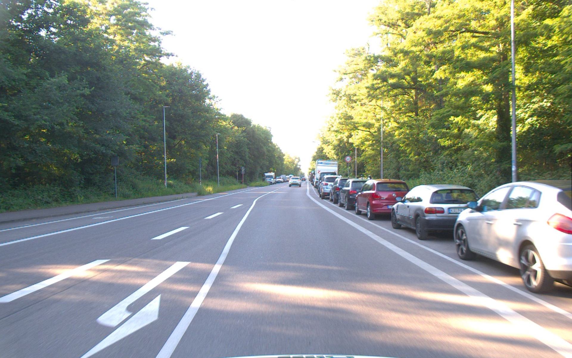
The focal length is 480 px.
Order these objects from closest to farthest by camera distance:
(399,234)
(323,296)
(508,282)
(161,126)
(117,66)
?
(323,296) → (508,282) → (399,234) → (117,66) → (161,126)

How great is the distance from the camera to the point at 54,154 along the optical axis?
96.6ft

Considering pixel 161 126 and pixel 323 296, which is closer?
pixel 323 296

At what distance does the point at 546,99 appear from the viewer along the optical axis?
20.7 metres

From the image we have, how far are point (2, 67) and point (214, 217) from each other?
12878mm

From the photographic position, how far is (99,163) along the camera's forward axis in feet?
115

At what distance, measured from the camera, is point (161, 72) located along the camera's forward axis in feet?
163

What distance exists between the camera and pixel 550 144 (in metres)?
20.3

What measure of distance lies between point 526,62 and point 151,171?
3900 cm

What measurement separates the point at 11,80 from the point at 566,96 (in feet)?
77.7

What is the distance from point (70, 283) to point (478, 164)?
2244cm

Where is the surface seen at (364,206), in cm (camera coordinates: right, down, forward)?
(289, 114, 1887)

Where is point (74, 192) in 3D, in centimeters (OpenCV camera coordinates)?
(-1382, 101, 3069)

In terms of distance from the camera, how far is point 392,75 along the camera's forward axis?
35667 millimetres

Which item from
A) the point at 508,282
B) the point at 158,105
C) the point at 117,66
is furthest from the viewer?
the point at 158,105

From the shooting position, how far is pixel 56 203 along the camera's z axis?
96.9 feet

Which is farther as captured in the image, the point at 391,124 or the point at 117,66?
the point at 391,124

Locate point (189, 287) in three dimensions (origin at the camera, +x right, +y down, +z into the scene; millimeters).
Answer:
(-1419, 1481, 6709)

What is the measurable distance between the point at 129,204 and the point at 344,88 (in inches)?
1903

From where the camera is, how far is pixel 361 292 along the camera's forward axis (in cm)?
652

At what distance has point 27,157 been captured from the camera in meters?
29.9

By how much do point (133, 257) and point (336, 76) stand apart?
69.6 metres

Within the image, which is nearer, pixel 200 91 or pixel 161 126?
pixel 161 126
